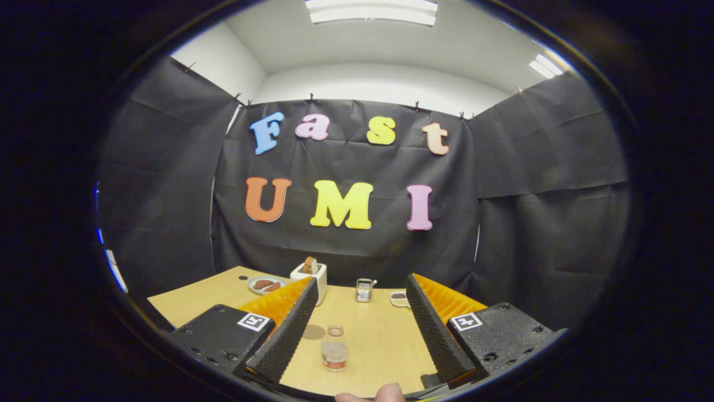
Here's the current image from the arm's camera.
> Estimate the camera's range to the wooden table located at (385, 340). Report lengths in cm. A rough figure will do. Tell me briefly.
From the viewpoint of this photo, the wooden table located at (385, 340) is 42 cm away.
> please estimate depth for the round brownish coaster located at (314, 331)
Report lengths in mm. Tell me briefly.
The round brownish coaster located at (314, 331) is at a depth of 455 mm.
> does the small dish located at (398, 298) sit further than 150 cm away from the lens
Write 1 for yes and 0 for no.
0
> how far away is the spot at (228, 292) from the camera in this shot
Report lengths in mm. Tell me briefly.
In camera coordinates, the spot at (228, 292) has a depth of 580 mm.
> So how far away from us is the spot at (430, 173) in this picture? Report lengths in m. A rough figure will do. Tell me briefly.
From the lens, the spot at (430, 173) is about 1.06 m away.
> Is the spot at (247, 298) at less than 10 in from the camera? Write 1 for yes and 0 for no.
0
